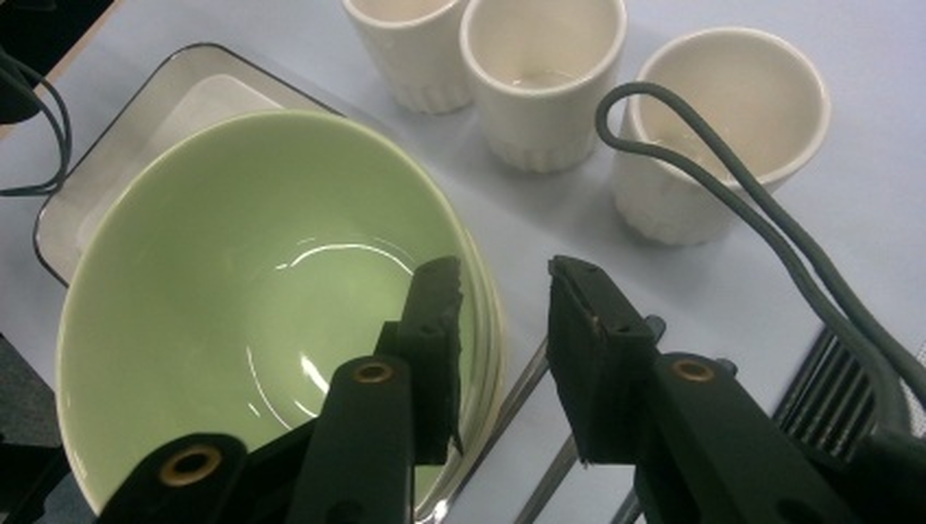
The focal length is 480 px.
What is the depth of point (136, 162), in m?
0.280
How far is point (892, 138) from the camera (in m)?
0.211
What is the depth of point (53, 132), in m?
0.296
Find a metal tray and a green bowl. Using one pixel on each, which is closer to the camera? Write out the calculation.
Metal tray: pixel (206, 86), depth ≈ 28.3 cm
Green bowl: pixel (267, 234), depth ≈ 17.3 cm
Compare the depths: 17.3 < 28.3
Answer: green bowl
